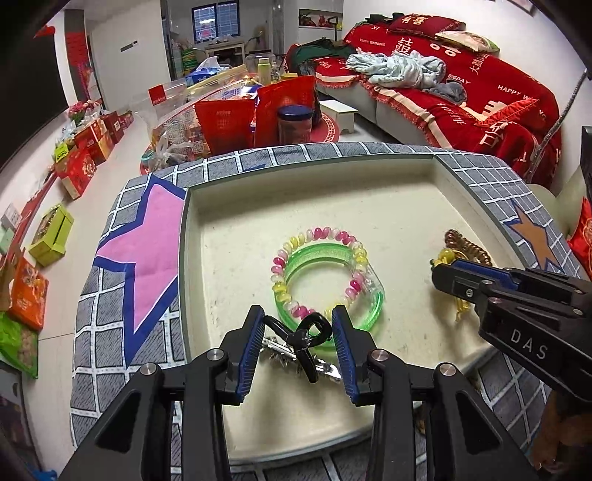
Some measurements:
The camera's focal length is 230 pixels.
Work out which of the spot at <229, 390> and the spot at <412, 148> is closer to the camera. spot at <229, 390>
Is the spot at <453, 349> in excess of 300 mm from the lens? no
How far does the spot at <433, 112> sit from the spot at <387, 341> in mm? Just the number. 1199
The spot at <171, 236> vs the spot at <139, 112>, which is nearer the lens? spot at <171, 236>
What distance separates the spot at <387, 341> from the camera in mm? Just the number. 141
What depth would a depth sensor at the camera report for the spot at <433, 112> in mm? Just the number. 830
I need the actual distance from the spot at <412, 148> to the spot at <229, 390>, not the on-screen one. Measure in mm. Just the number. 378
